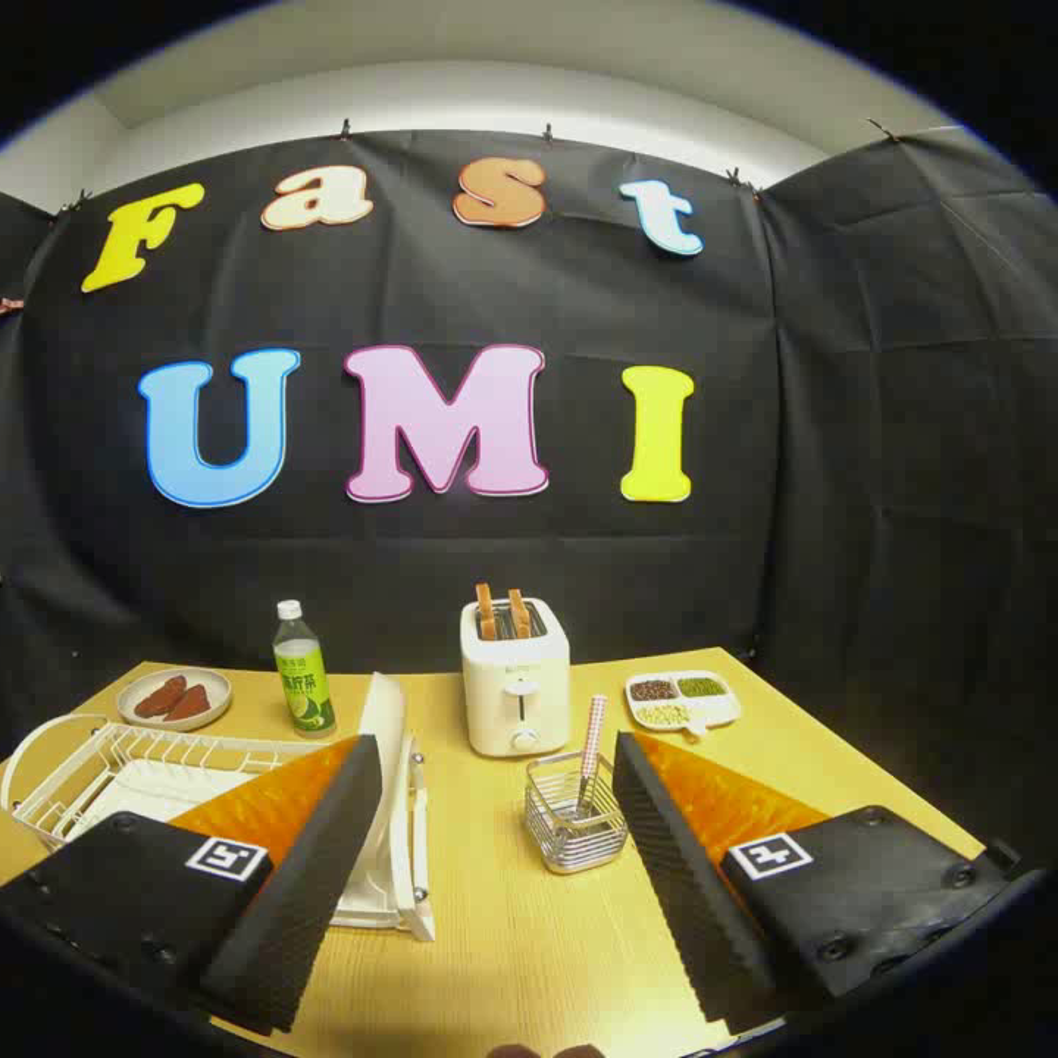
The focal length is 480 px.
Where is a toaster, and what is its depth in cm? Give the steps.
Pixel: (516, 670)
Opposite edges: (463, 680), (569, 675)
Apparent size = √((569 - 463)² + (680 - 675)²) = 106 px
Physical size ≈ 11.5 cm
Distance from the camera = focal length · physical size / apparent size = 480 · 11.5 / 106 = 52.1 cm
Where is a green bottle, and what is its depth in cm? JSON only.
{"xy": [294, 644], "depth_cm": 53.6}
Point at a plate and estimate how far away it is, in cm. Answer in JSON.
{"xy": [203, 678], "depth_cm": 66.7}
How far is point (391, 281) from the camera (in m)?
0.72
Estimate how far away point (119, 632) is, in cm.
74.5
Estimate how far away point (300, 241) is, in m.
0.67
